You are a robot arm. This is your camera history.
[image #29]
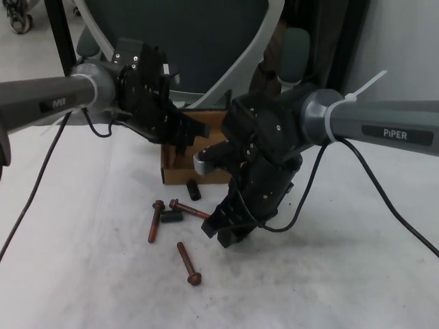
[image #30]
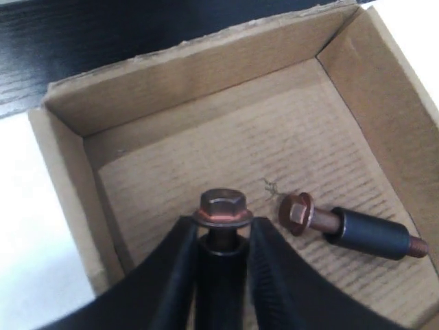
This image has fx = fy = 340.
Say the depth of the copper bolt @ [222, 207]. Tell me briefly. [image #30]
Looks like 10.8 centimetres.
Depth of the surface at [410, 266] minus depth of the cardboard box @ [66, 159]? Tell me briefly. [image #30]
5.7 centimetres.
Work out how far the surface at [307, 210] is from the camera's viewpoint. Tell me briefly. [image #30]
15.5 centimetres from the camera.
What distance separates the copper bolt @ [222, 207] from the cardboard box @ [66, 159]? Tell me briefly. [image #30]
Roughly 5.7 centimetres in a straight line.
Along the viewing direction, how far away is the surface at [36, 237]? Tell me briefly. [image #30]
14.1 centimetres, roughly.
